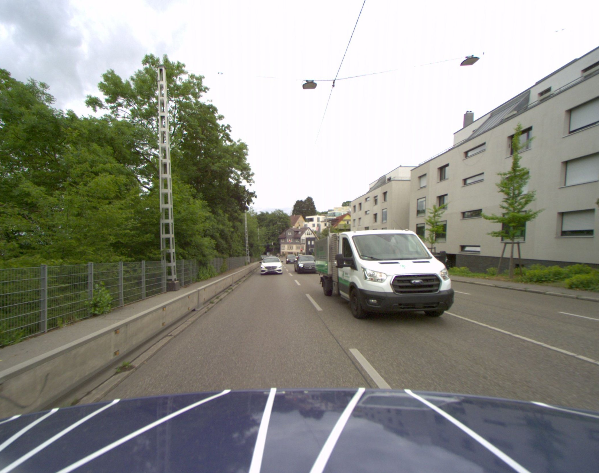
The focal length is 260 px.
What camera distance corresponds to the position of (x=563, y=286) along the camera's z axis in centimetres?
1216

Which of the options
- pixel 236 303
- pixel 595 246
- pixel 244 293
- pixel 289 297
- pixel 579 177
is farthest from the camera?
pixel 579 177

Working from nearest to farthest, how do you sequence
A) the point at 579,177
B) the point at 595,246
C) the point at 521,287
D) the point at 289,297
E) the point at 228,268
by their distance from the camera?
the point at 289,297, the point at 521,287, the point at 595,246, the point at 579,177, the point at 228,268

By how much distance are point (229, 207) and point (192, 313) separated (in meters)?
18.0

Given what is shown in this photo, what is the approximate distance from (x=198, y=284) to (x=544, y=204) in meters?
20.8

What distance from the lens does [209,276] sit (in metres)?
16.0

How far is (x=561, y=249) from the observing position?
16346mm

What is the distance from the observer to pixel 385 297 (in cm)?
636

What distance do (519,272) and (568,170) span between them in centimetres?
643

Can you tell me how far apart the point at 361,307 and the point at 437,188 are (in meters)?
25.7

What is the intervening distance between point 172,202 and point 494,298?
43.4 feet

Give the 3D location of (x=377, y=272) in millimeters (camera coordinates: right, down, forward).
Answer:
(1844, 912, 6543)

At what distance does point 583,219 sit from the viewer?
617 inches

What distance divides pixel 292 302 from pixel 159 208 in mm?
6403

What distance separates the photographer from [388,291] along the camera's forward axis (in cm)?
666

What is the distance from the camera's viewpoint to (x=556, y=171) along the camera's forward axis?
55.5 feet

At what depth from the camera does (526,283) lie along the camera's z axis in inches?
525

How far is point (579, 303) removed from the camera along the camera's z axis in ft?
31.6

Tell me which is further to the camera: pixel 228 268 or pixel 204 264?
pixel 228 268

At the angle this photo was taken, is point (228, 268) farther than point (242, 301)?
Yes

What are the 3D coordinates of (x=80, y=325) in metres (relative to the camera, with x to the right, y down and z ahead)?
(-4.92, 1.99, 5.24)

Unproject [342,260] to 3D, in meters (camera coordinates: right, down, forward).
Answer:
(1.15, 0.69, 7.36)

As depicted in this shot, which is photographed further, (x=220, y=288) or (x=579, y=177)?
(x=579, y=177)
